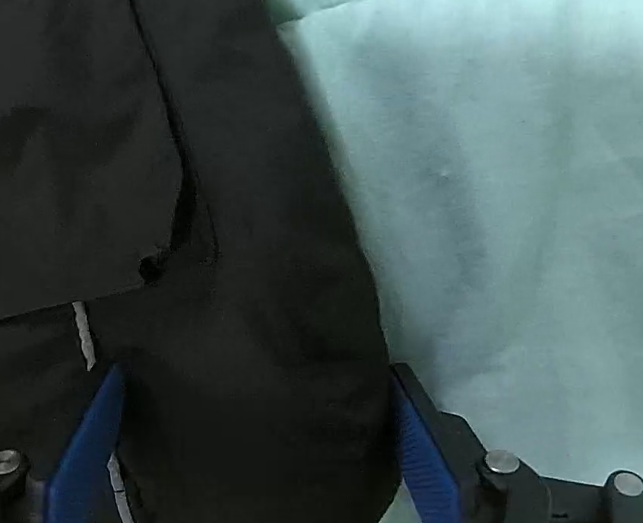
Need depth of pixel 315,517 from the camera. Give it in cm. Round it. 10 cm.
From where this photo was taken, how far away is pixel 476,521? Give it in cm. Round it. 7 cm.
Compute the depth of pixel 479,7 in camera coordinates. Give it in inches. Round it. 4 in.
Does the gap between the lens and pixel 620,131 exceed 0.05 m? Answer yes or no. Yes.
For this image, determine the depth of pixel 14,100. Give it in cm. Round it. 11 cm.
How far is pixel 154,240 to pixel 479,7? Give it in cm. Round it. 10 cm.
